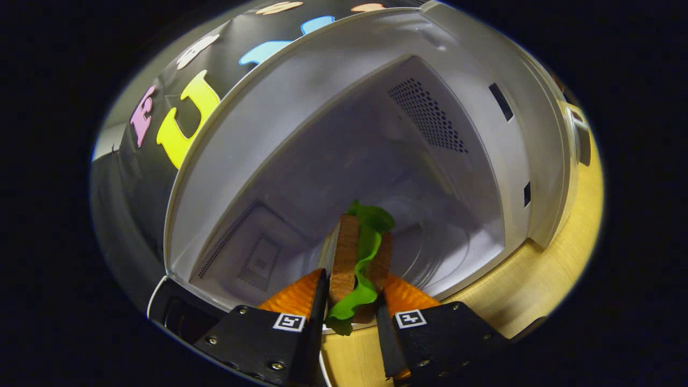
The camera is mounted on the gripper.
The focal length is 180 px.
Of the spot at pixel (294, 302) and the spot at pixel (465, 276), the one in front from the camera's view is the spot at pixel (294, 302).
The spot at pixel (439, 306) has a depth from the camera of 0.063 meters.
The direct distance between the spot at pixel (407, 294) and the spot at pixel (465, 276) works out to 0.074 meters.
Along the camera's viewing axis, the spot at pixel (373, 310) is 0.093 meters out.
The distance from the camera to the spot at pixel (407, 294) is 0.089 meters.
The picture puts the spot at pixel (339, 245) at a depth of 0.113 meters.
